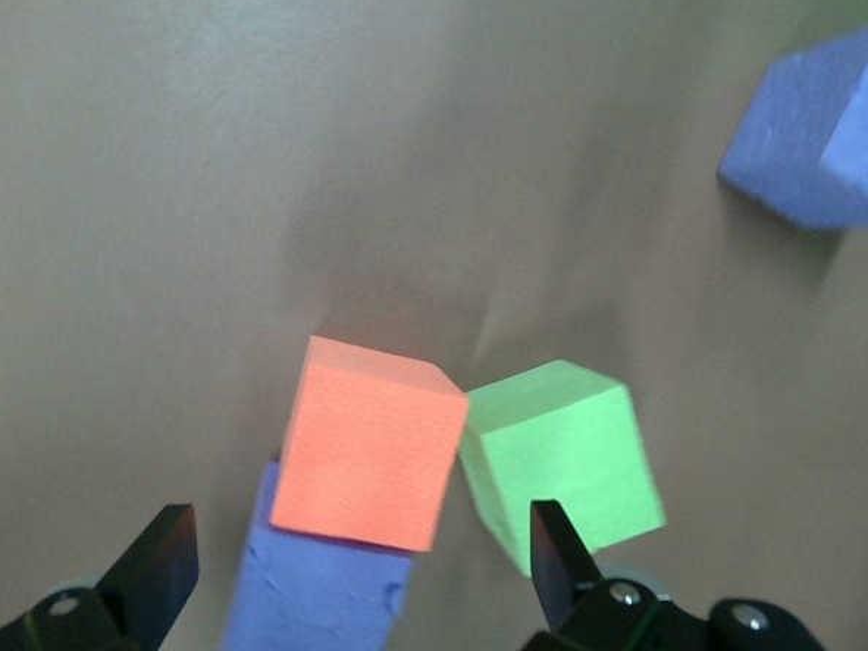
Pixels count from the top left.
Query: When a scanner sweeps this picture from top to bottom, does it reach the orange block near (x=376, y=423) earlier than the purple block near (x=315, y=592)?
Result: Yes
Query: If I want a cropped picture showing the green block near (x=550, y=434) without the orange block near (x=376, y=423), should I cut from the right or left side?
Result: Left
Query: Suppose I rotate this shot 90° counterclockwise to make it portrait. Will the orange block near (x=376, y=423) sit lower or higher in the frame than the green block near (x=550, y=434)?
Result: Lower
